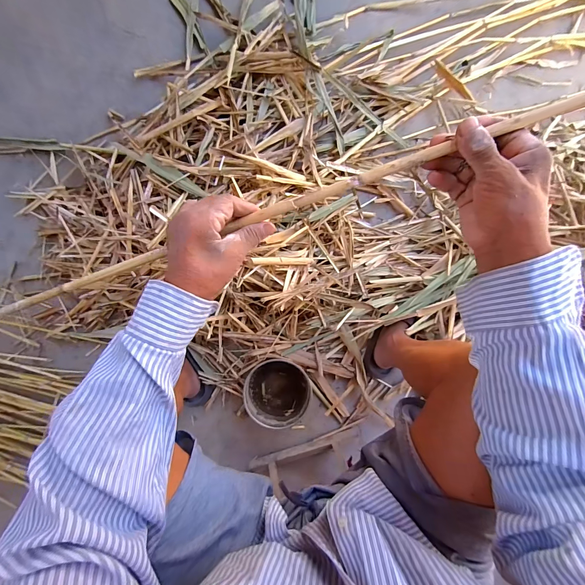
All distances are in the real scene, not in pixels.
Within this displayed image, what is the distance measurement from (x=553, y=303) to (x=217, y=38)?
3.277ft

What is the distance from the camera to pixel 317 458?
2.517ft

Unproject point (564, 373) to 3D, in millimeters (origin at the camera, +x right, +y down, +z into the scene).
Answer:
(229, 68, 250)

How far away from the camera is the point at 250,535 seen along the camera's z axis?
0.398 meters

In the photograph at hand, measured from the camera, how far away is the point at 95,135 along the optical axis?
0.803 meters

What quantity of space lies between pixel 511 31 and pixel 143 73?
1.075 metres

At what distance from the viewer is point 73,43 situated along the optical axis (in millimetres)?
814

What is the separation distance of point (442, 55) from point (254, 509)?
1171 mm

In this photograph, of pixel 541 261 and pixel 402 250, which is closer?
pixel 541 261

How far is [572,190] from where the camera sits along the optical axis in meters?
0.738

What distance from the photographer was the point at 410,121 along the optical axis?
84.3 cm

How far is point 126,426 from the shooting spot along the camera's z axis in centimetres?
26.1

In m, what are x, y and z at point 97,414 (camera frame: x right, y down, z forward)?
(-0.168, 0.105, 0.256)

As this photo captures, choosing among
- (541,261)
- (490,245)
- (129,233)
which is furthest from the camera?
(129,233)

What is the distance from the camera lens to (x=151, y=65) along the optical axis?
0.800 meters

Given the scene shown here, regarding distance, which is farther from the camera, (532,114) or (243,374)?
(243,374)

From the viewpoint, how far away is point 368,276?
0.771 m

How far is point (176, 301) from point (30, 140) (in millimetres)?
892

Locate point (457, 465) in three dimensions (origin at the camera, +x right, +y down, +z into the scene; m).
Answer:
(0.202, 0.211, 0.362)

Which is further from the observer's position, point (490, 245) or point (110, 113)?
point (110, 113)

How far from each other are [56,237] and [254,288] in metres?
0.564

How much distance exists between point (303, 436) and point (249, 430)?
0.143m

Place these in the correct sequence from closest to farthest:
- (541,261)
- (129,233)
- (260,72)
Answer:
1. (541,261)
2. (129,233)
3. (260,72)
